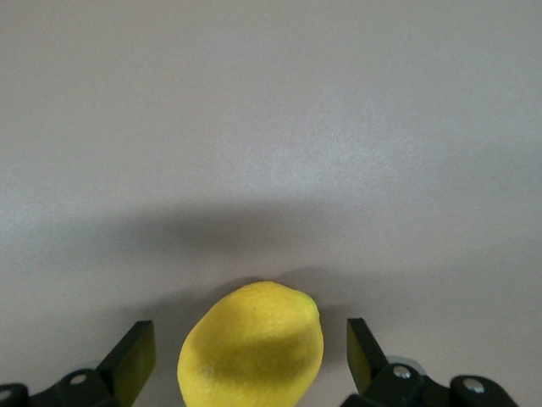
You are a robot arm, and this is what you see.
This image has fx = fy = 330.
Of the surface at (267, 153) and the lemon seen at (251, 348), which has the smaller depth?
The lemon seen at (251, 348)
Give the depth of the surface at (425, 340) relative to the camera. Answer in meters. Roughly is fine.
0.21 m
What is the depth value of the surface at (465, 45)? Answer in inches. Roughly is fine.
8 in
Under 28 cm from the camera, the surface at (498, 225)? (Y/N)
Y
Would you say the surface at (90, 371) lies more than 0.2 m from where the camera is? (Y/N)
N
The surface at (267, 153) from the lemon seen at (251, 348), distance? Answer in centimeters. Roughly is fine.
11 cm
